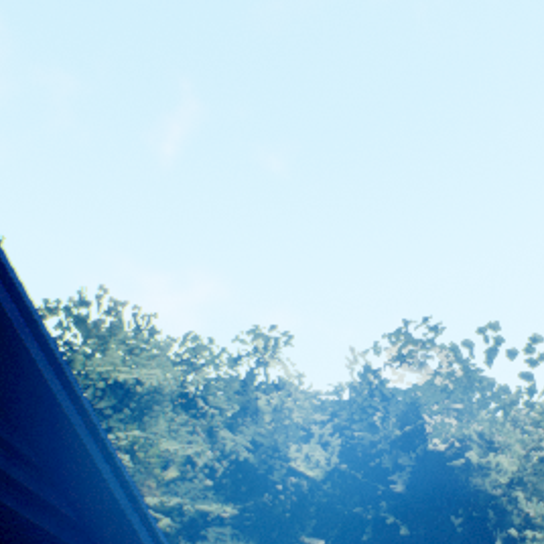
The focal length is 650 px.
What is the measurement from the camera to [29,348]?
5131 mm

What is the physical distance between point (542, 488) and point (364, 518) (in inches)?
294

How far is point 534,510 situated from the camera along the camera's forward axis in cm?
2009

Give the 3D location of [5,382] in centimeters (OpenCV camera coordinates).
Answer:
(-197, 92, 541)

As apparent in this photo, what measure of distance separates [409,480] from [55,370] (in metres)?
20.4

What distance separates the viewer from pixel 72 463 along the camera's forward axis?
5.70 meters

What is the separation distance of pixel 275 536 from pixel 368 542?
3.64m

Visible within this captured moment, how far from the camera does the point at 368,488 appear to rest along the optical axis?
2531cm

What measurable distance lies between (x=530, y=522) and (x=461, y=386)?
22.2ft

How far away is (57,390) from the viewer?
5.31 m

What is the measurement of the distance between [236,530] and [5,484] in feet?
66.0

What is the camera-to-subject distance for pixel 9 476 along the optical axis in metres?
5.31

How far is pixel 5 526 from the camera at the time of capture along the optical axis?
539 centimetres

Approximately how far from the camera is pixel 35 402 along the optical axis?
5.47 meters

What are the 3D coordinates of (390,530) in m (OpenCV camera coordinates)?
(4.60, 10.25, 23.84)

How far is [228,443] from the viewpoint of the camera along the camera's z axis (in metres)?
32.9

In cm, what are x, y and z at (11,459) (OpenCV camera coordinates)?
(-198, 153, 540)
